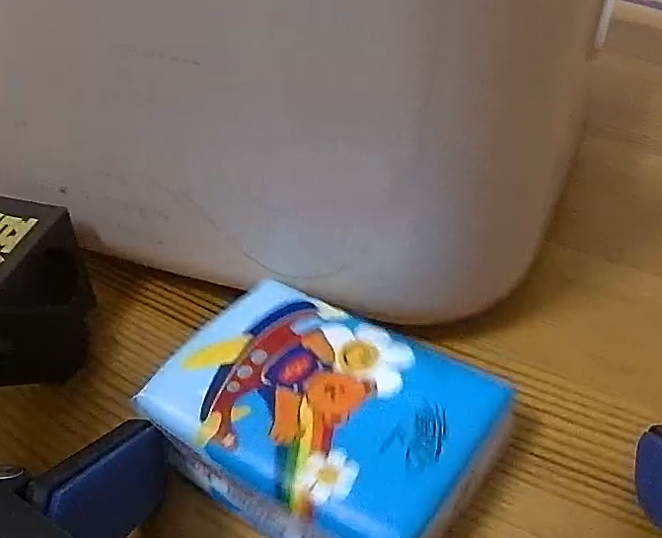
Question: Does the surface at (18, 324) fall at a range of less than 400 mm from the camera? Format: JSON
Answer: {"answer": true}

Question: Identify the one closer to the camera: the surface at (510, 197) or the surface at (528, 24). Format: JSON
Answer: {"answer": "surface at (528, 24)"}

Question: How much distance separates the camera from the surface at (631, 427) (mm)? Format: JSON
Answer: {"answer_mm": 159}

